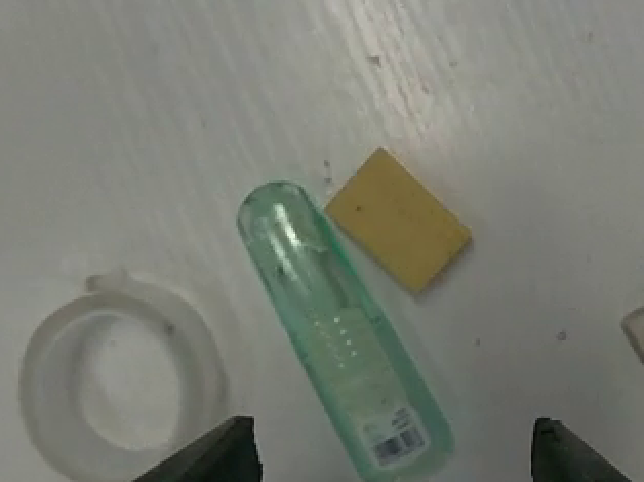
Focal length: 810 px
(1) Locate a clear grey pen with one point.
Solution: I can't spot any clear grey pen.
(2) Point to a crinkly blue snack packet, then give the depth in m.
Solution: I can't find the crinkly blue snack packet in this picture.
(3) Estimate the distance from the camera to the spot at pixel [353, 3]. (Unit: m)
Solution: Approximately 0.214m.
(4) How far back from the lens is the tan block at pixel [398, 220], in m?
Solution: Its depth is about 0.205m.
